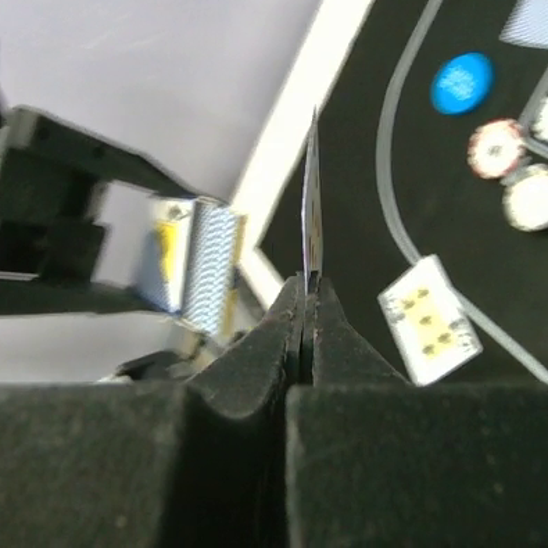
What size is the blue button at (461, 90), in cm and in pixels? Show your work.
True size: about 4.9 cm
Opposite edges: (461, 56), (461, 113)
Size in the image = 113 - 56 = 57 px
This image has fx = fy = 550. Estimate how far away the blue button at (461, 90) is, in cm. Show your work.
Distance = focal length * true size / size in the image = 550 * 4.9 / 57 = 47.3 cm
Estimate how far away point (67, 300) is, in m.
0.31
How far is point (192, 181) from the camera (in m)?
0.72
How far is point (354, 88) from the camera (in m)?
0.56
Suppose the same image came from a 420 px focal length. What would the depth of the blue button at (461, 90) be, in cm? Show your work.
Distance = focal length * true size / size in the image = 420 * 4.9 / 57 = 36.1 cm
